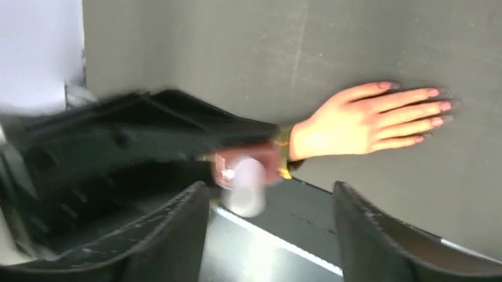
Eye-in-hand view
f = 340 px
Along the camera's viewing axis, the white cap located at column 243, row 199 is sixteen centimetres out.
